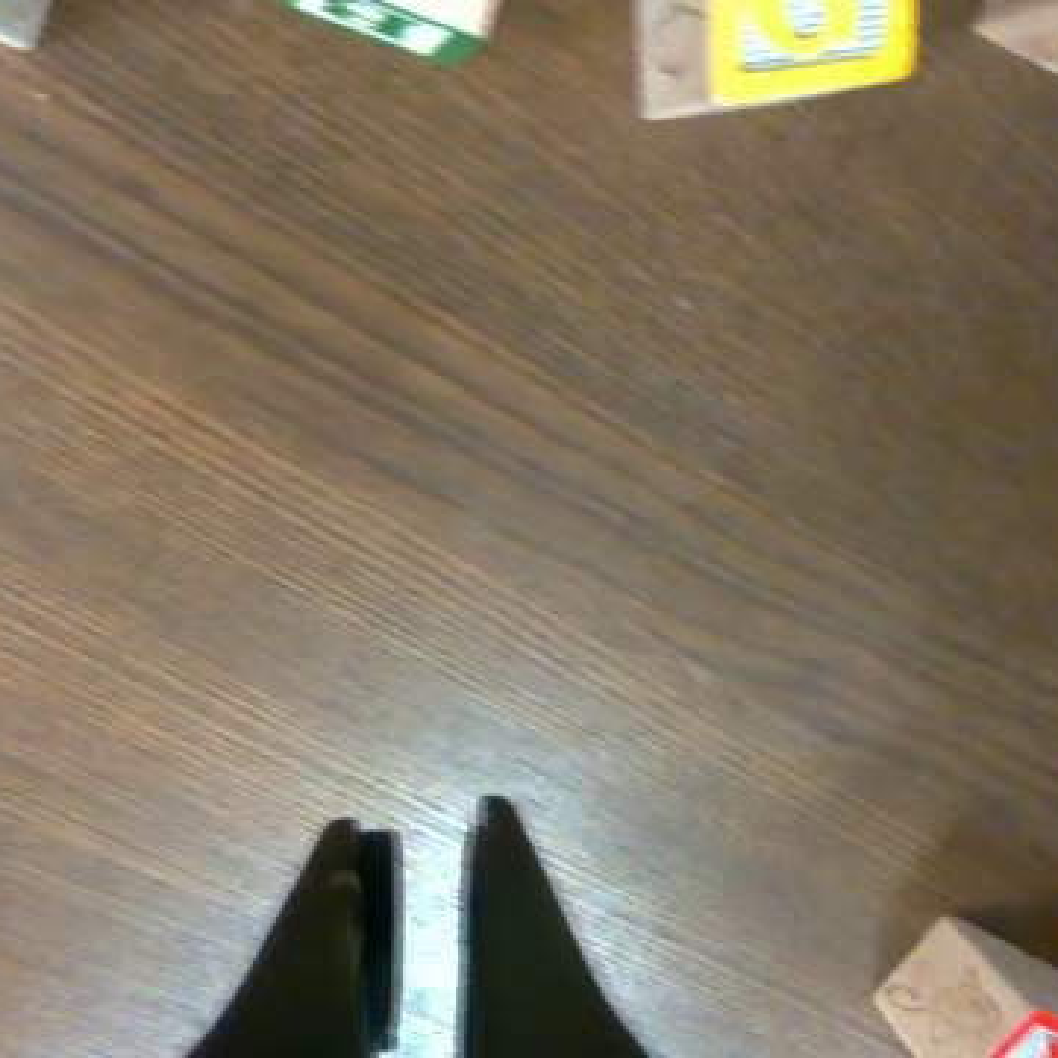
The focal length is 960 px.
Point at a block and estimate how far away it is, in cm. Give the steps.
Pixel: (730, 54)
Edge pixels: (639, 60), (915, 60)
Size in the image = 915 - 639 = 276 px
Actual size ≈ 4.2 cm
Distance = focal length * actual size / size in the image = 960 * 4.2 / 276 = 14.6 cm
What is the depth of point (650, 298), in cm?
17.9
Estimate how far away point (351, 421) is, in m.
0.18
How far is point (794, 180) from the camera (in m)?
0.17
